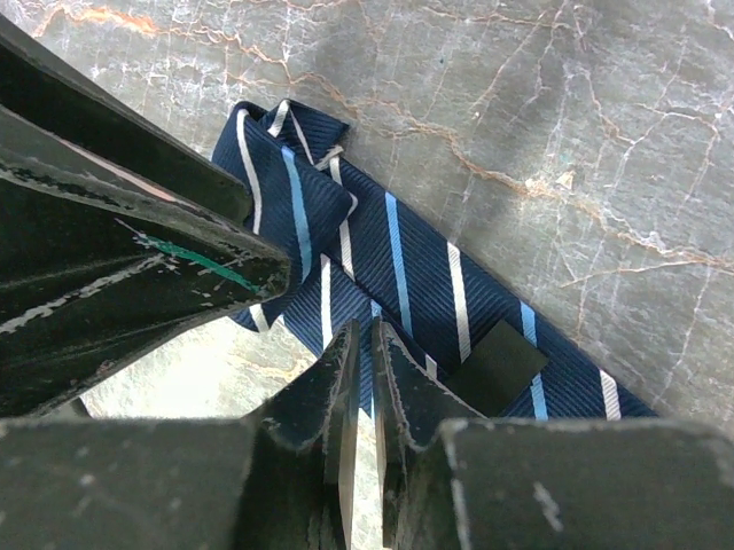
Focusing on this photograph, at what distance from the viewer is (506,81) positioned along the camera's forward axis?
0.442 ft

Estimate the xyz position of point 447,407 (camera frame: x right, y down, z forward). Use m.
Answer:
(0.014, 0.023, 0.084)

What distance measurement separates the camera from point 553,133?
0.129m

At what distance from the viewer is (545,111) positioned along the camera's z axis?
0.130 meters

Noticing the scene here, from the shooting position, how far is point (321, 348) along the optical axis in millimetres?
163

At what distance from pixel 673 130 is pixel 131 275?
0.415 feet

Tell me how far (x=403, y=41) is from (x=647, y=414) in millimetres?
123

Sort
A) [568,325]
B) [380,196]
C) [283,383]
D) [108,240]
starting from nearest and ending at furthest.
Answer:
[108,240]
[568,325]
[380,196]
[283,383]

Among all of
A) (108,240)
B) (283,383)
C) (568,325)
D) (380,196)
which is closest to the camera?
(108,240)

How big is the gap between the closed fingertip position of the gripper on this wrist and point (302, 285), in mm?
29

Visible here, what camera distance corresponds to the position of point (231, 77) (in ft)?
0.606

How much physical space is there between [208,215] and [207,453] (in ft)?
0.265

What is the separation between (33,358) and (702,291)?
148 millimetres

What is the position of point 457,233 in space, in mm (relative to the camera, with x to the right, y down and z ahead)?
(26, -12, 143)

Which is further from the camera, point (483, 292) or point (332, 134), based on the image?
point (332, 134)

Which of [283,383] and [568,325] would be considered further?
[283,383]

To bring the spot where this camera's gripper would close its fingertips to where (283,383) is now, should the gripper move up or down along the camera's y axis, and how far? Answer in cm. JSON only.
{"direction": "down", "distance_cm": 2.2}

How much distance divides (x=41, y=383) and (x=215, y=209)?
0.206 feet

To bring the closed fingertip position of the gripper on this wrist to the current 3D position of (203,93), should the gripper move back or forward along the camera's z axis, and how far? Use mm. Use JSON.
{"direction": "forward", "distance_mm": 43}

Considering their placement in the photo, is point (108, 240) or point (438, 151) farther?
point (438, 151)

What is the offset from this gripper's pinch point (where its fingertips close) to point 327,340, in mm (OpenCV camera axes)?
(-12, 4, 12)

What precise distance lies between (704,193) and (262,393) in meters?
0.150

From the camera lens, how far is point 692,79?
11.4cm

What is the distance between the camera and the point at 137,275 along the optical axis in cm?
10.3

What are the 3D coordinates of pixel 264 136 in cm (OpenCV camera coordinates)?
(-3.0, -4.1, 14.8)

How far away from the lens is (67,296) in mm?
94

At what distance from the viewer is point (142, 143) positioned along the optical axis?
12.1cm
